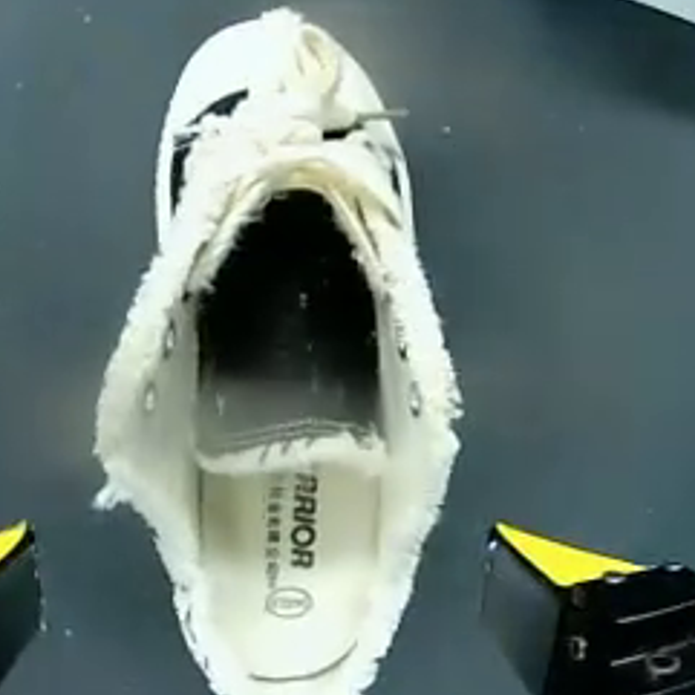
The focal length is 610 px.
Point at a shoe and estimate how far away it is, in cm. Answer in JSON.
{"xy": [281, 384], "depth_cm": 16.6}
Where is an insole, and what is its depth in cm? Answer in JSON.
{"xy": [286, 537], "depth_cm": 20.5}
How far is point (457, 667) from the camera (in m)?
0.230
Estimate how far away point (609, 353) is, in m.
0.259
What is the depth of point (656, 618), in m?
0.062
